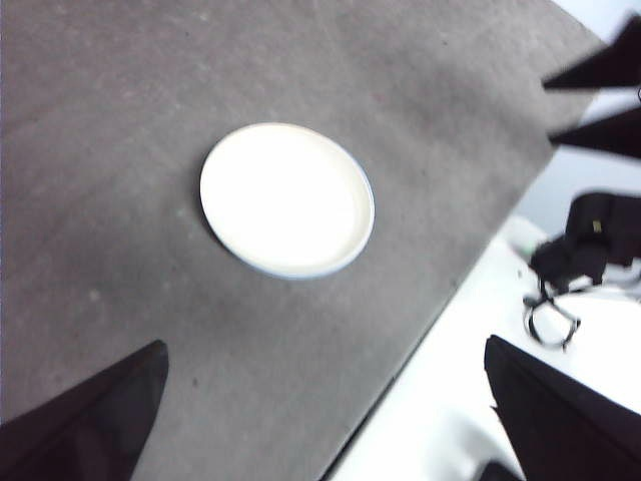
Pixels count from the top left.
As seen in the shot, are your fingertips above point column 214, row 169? no
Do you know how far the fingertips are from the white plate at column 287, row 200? ~43 centimeters
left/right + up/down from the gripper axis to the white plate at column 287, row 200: left 5 centimeters; down 8 centimeters
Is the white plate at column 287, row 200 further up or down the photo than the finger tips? up
